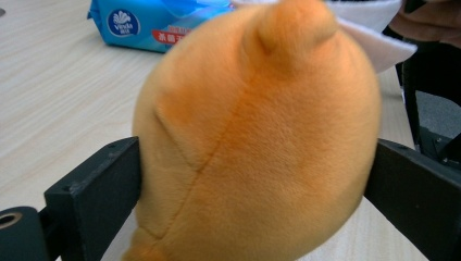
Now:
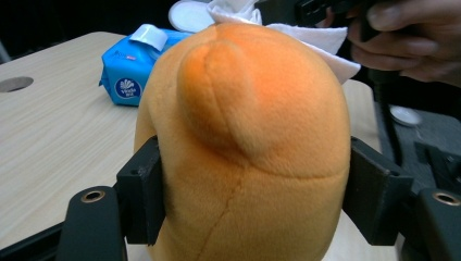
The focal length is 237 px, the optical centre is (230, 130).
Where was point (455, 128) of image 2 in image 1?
[446, 111]
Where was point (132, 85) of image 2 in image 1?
[128, 19]
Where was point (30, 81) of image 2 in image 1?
[2, 12]
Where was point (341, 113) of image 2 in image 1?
moved
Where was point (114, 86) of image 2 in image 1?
[106, 20]
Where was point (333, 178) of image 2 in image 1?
moved
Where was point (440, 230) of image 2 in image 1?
on the gripper
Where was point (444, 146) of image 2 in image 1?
[434, 128]
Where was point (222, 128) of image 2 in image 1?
moved
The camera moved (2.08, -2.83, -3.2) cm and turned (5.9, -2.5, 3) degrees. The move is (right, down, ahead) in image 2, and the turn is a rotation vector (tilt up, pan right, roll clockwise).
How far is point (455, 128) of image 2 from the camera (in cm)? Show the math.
Match in image 1: (446, 111)
Lens distortion: small
Corrected for the turn = (446, 111) rotated by (-5.9, 2.5, -3) degrees = (464, 123)
Parallax in x = 464 - 455 = 9 px, too small to triangulate
Depth by eye ≈ 138.5 cm
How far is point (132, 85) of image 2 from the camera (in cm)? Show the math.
Match in image 1: (128, 19)
Lens distortion: small
Corrected for the turn = (128, 19) rotated by (-5.9, 2.5, -3) degrees = (139, 54)
Parallax in y = 54 - 85 = -31 px
Pixels from centre = 54 - 130 = -76 px
Depth = (focal length · move down - pixels from centre · move ahead) / parallax = (237 · (-2.83) - (-76) · (-3.2)) / (-31) = (-670.71 - 243.2) / (-31) = -913.91 / (-31) = 29.5 cm
